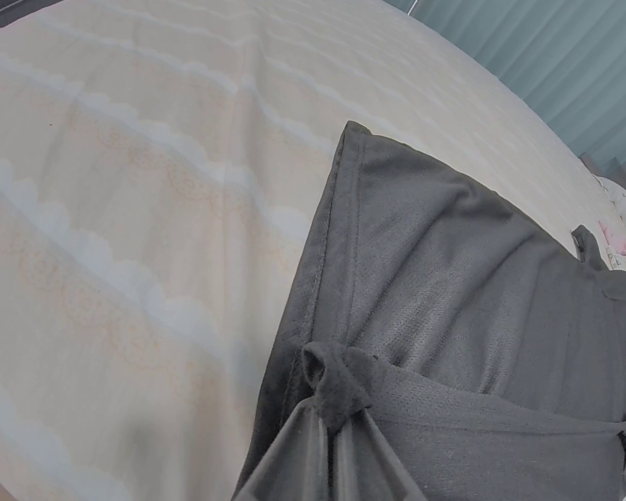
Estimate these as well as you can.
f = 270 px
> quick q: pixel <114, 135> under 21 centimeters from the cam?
yes
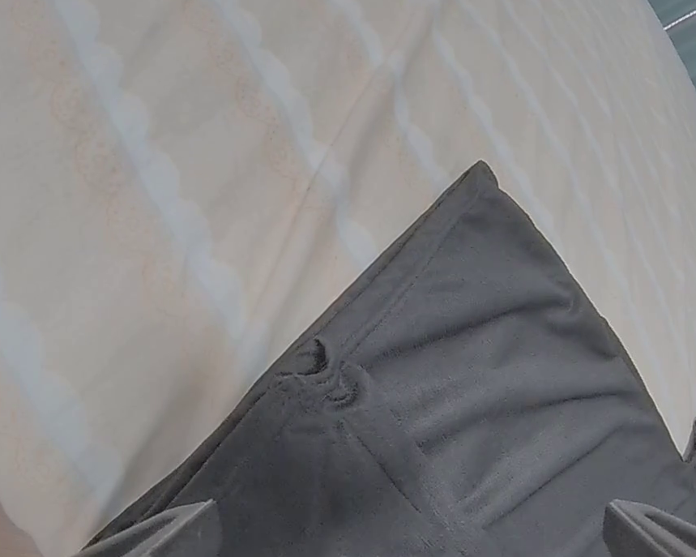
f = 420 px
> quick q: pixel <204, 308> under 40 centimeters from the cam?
yes
